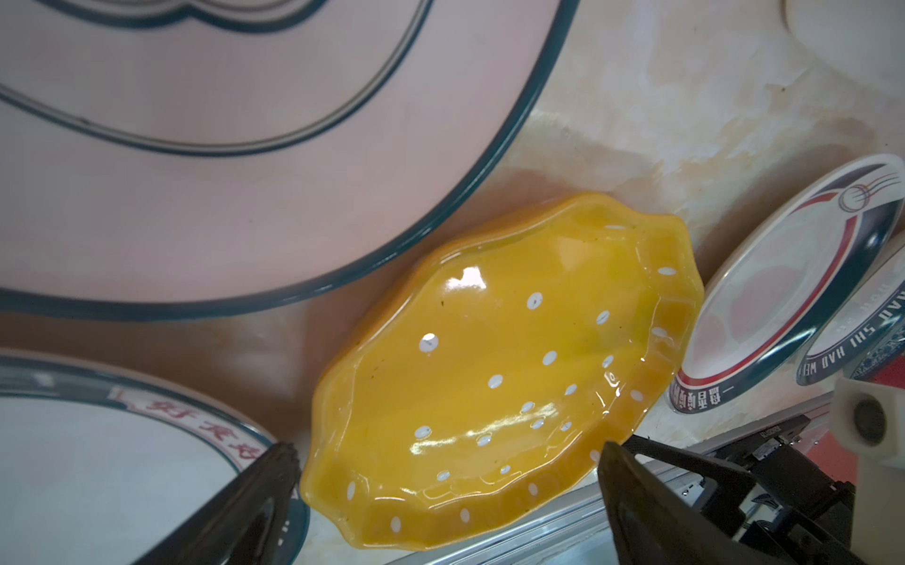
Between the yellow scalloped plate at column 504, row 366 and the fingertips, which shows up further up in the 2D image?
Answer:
The yellow scalloped plate at column 504, row 366
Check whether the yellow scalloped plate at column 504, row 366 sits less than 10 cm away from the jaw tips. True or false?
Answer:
True
